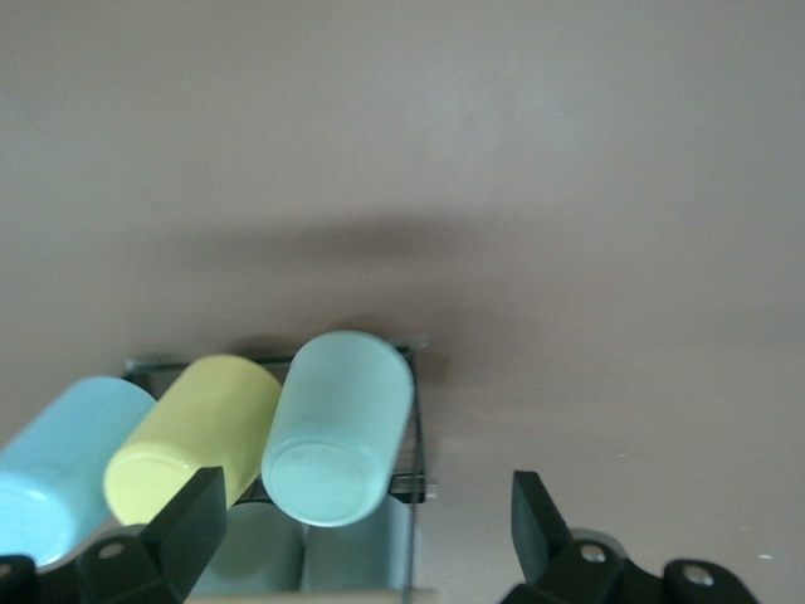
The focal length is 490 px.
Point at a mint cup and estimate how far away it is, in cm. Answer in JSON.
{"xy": [337, 425], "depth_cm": 21.5}
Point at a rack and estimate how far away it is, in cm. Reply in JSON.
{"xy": [415, 485], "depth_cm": 38.7}
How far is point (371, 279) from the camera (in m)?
0.354
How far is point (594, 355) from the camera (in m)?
0.363
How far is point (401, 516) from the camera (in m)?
0.311
